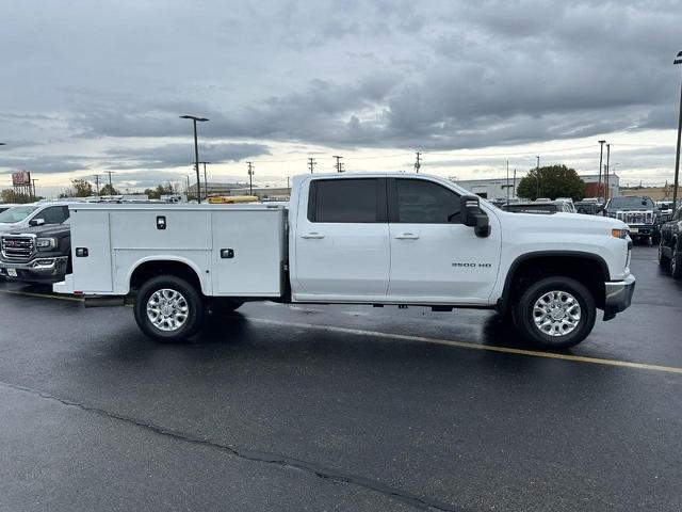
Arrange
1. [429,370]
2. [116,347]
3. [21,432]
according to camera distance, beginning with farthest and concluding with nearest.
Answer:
[116,347] > [429,370] > [21,432]

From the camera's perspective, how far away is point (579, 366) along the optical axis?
5.91 meters

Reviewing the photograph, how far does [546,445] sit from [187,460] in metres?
2.53

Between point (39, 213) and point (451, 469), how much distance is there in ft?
41.2

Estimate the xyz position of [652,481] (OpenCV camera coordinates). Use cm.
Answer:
(193, 140, 354)

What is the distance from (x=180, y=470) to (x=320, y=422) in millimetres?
1186

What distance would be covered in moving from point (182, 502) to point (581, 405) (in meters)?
3.30

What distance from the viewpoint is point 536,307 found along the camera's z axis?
6457mm

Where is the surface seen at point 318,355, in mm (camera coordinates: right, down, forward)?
(-260, 1131, 6469)

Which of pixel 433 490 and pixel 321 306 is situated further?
pixel 321 306

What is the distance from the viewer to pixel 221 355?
6512 mm

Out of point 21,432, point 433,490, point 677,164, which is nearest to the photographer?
point 433,490

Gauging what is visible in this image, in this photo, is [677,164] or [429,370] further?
[677,164]

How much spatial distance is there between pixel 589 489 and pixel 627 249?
371 cm

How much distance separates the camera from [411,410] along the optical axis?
478 cm

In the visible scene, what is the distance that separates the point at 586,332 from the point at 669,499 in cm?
323

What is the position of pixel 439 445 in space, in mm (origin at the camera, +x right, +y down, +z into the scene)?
(709, 1360, 4098)

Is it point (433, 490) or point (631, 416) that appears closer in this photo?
point (433, 490)

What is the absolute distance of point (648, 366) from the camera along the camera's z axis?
5.89 m

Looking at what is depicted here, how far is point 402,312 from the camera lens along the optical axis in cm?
887

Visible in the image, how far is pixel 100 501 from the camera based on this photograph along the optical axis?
3375 millimetres

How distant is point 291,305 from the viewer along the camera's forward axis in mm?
9742

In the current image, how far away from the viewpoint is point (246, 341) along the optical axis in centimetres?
718
